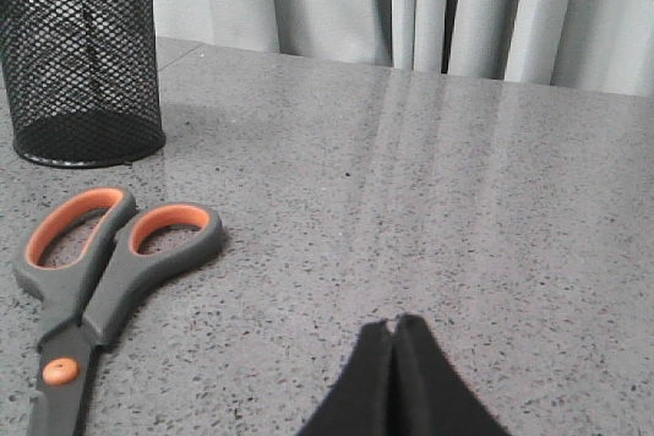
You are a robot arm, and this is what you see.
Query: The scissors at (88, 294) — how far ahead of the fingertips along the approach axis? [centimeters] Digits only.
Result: 10.4
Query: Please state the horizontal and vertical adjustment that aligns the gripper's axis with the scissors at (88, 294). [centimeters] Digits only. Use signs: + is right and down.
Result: [-11.5, 4.2]
